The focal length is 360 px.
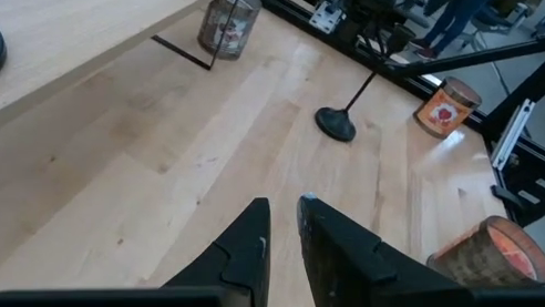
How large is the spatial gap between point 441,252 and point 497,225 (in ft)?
0.217

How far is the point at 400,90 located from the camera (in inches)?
30.49

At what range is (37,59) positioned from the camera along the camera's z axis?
0.188m

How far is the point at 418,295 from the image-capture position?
0.152 feet

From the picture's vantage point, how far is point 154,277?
0.285m

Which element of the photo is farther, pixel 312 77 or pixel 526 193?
pixel 526 193

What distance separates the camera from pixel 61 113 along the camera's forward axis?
351mm

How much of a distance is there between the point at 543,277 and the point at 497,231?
0.177ft

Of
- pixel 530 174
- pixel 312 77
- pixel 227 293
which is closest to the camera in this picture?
pixel 227 293

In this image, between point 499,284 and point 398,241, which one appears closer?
point 499,284

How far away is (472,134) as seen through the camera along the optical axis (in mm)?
781

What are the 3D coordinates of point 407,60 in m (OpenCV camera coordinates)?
(0.344, -0.240, 0.940)

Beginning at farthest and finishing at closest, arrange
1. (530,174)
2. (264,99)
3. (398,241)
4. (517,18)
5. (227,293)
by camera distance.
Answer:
(517,18) > (530,174) > (264,99) > (398,241) > (227,293)

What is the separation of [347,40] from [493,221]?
49.6cm

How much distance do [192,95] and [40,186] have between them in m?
0.221

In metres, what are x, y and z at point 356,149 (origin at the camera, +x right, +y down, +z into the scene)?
(0.124, -0.007, 0.546)

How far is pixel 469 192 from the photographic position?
0.603 metres

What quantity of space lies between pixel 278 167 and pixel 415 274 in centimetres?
37.9

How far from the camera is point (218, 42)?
53.4 cm

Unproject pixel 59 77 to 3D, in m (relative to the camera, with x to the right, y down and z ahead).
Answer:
(-0.117, -0.042, 0.188)

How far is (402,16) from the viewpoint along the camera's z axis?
0.492 meters

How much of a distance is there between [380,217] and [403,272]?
0.417 m

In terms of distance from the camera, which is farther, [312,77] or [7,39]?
[312,77]
